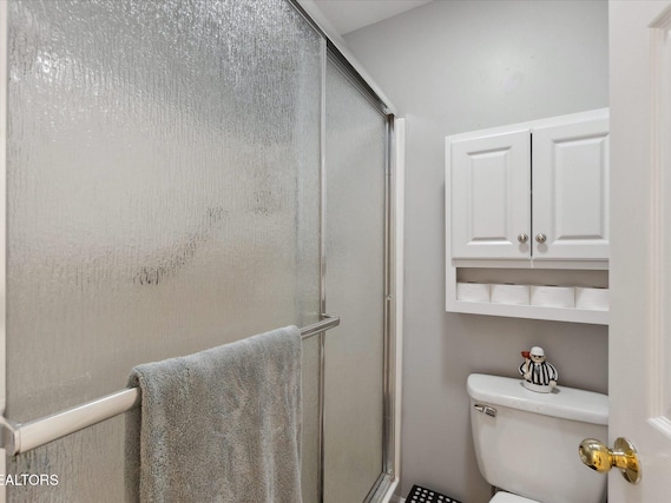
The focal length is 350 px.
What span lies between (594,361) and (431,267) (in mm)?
648

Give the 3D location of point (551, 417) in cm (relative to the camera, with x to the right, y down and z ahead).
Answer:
(70, 54, 114)

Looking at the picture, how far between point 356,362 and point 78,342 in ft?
3.16

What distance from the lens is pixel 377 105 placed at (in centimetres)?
145

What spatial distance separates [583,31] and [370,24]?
87cm

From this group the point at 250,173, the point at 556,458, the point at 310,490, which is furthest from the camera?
the point at 556,458

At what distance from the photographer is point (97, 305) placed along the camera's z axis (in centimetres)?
49

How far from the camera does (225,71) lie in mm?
699

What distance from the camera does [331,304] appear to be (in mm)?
1080

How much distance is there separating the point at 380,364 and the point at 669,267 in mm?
1110

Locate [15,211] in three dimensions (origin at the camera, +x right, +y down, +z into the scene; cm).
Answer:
(-38, -5, 40)

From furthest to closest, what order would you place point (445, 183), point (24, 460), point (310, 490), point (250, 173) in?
point (445, 183), point (310, 490), point (250, 173), point (24, 460)

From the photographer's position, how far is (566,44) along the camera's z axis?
1291 millimetres

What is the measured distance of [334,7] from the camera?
1.56 m

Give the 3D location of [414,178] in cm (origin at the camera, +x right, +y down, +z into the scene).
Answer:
(35, -33, 155)

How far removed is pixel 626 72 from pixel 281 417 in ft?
2.89

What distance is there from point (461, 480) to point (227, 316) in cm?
131

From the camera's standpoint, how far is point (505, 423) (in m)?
1.21

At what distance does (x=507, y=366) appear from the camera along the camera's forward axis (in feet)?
4.49

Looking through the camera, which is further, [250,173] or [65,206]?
[250,173]

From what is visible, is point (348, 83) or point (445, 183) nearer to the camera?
point (348, 83)

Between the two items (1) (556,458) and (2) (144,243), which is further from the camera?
(1) (556,458)

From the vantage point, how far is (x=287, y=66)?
2.88 ft
